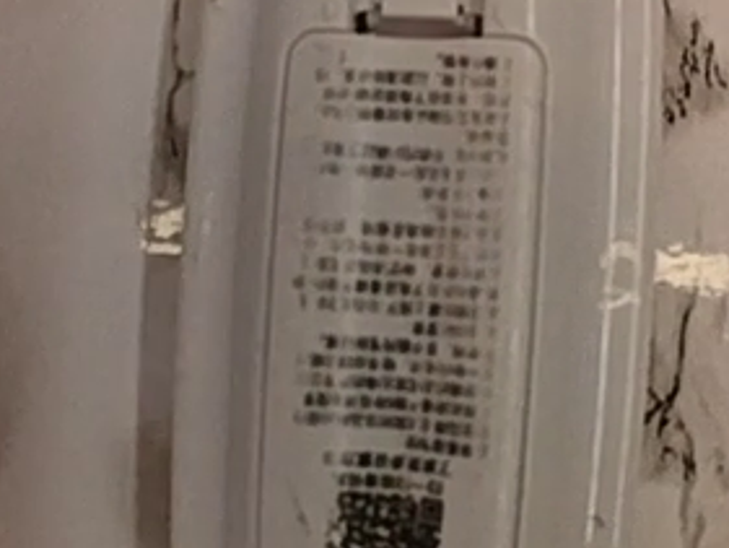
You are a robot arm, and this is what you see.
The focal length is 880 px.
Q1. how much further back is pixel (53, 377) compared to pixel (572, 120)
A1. 2.9 cm

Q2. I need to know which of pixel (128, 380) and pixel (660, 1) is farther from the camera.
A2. Pixel (128, 380)

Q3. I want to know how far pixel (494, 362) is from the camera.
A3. 7.8 cm

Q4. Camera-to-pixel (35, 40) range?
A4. 11.0 cm

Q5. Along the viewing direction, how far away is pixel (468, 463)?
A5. 7.7 cm

